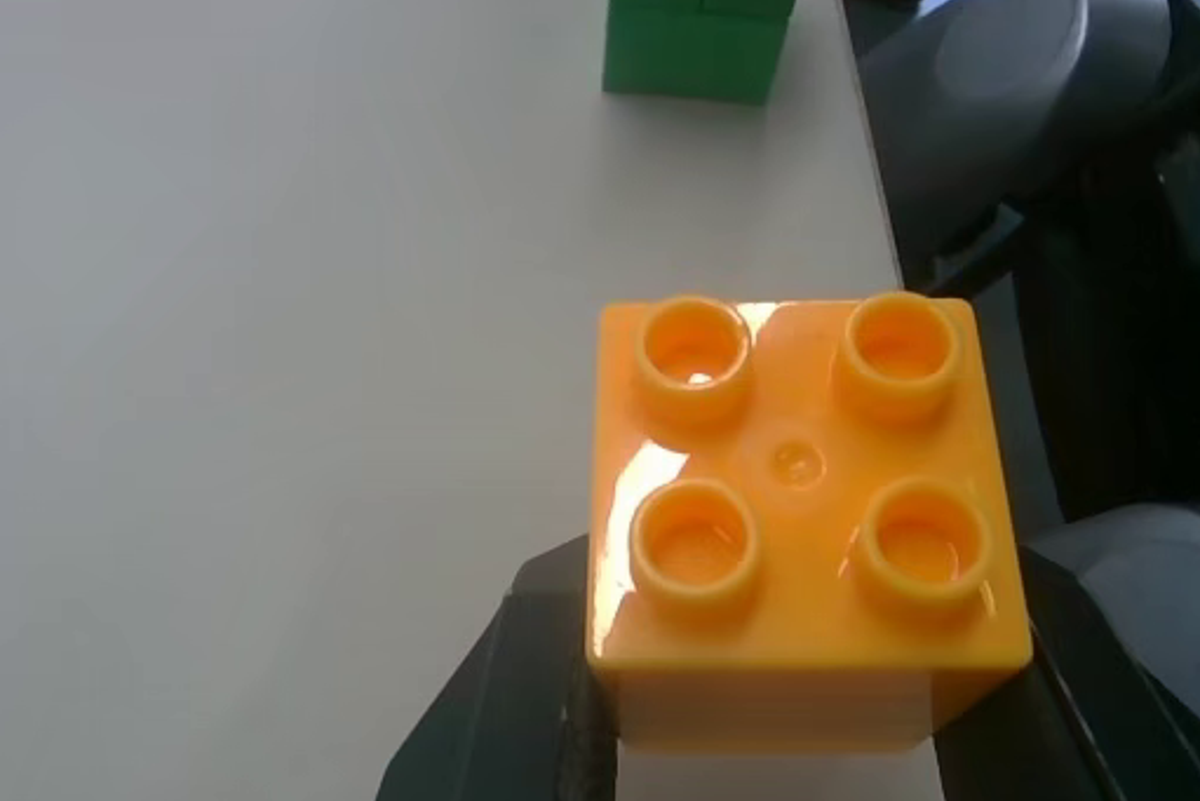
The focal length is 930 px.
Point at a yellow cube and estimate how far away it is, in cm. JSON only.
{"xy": [806, 510], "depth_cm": 7.4}
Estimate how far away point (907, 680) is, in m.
0.072
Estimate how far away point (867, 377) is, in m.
0.073
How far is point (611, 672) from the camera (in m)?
0.071
